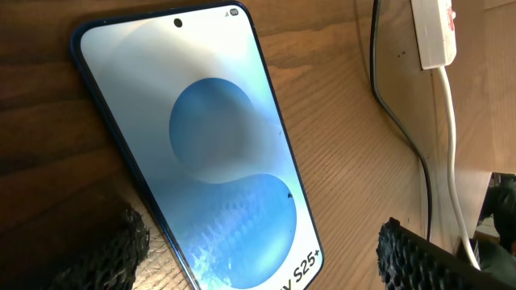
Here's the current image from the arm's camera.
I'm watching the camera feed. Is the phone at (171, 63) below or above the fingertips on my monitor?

Above.

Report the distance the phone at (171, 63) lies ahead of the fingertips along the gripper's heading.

1.3 in.

